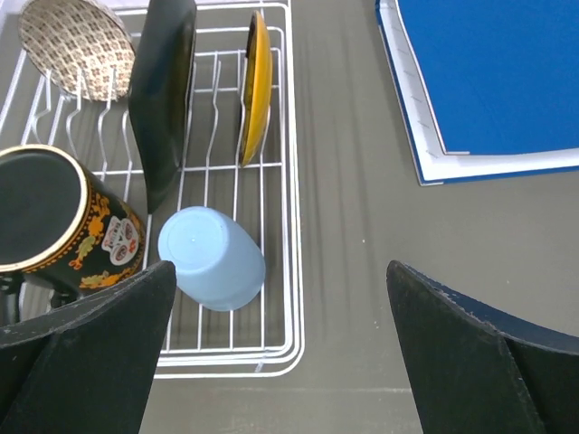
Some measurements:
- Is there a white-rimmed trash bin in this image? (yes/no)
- No.
- The rack near (289, 271) is how far from the camera (centimetres)?
- Roughly 36.8 centimetres.
- quick q: pixel (419, 187) under 80 centimetres from the cam? (yes/no)
- Yes.
- Pixel (329, 383) to pixel (355, 52), how far (centimetres)?
- Roughly 40.7 centimetres.
